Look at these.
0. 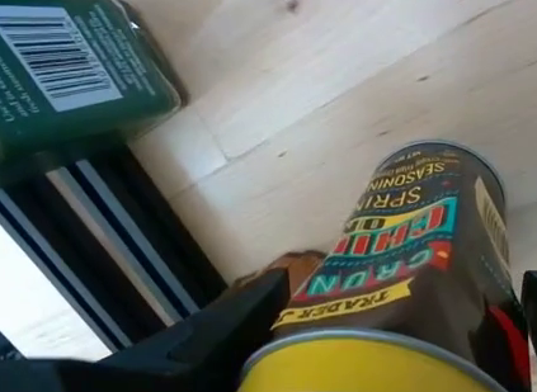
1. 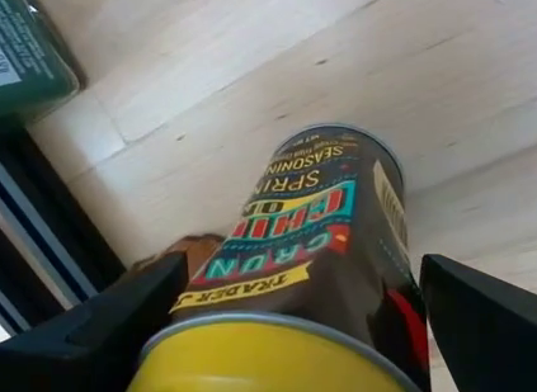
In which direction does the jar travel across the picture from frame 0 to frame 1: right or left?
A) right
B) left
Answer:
B
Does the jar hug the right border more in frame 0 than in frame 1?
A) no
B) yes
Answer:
B
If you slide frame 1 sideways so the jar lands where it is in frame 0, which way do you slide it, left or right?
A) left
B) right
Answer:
B
